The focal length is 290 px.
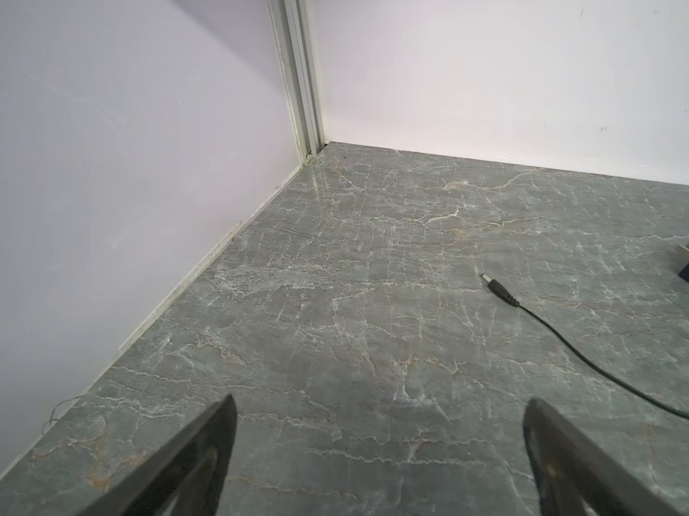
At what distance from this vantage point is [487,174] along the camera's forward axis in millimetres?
352

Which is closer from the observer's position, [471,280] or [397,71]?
[471,280]

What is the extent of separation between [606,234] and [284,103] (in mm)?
421

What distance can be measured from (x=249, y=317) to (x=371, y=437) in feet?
0.42

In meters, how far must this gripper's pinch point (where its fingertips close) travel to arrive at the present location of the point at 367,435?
0.09

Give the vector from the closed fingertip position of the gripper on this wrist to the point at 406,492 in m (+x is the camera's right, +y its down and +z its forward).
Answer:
(0.025, 0.067, 0.059)

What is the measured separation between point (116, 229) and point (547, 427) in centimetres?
31.0

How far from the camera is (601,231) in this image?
262 millimetres

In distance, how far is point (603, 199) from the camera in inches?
11.58

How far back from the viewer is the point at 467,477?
153 millimetres

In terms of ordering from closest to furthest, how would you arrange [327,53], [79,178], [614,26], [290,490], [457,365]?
[290,490] < [457,365] < [79,178] < [614,26] < [327,53]

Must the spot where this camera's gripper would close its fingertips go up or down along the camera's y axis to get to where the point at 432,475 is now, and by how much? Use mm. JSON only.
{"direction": "down", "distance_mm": 61}

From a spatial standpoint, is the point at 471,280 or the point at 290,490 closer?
the point at 290,490

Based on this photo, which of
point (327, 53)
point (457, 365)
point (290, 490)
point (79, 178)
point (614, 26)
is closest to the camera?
point (290, 490)

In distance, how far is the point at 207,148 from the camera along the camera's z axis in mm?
323

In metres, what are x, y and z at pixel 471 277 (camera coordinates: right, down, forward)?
(0.111, 0.015, 0.245)

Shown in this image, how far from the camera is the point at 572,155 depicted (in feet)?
1.15

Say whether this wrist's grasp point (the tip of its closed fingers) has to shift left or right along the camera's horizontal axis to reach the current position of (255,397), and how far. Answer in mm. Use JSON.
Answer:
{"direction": "left", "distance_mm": 66}

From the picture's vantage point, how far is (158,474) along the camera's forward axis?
6.6 cm

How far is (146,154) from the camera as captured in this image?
269 mm

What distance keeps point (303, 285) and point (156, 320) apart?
121 mm

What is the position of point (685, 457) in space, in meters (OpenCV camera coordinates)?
(0.186, 0.102, 0.142)

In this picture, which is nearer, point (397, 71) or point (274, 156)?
point (397, 71)

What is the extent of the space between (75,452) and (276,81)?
40.0cm

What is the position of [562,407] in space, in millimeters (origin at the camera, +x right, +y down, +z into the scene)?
(134, 86, 168)

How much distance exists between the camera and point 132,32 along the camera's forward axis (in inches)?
9.56

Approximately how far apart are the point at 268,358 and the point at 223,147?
0.24 m
